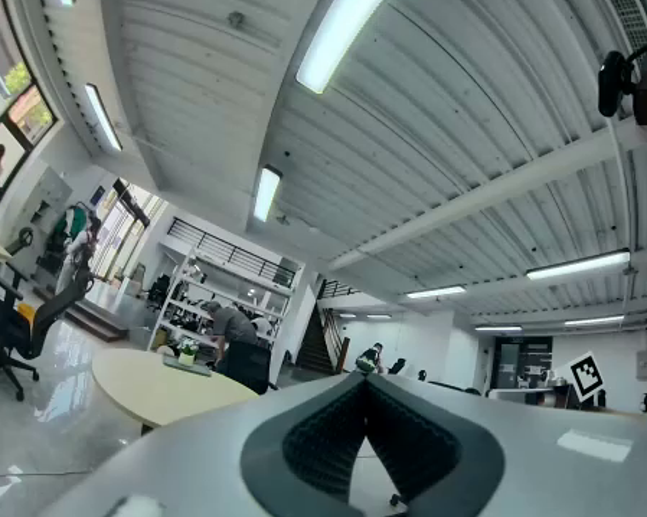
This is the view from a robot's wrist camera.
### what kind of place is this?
it looks like an open indoor workspace with a high white ceiling.

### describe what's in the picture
a wide, tilted view from a gripper above a pale surface, with a rounded table, office chairs, shelves, a staircase and a few people in the background.

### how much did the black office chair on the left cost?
i can't tell its price from a photo.

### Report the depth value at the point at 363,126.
approx. 1.61 metres

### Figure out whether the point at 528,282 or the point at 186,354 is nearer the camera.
the point at 186,354

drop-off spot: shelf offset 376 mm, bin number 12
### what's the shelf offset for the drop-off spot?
376 mm

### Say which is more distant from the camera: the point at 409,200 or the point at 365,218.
the point at 365,218

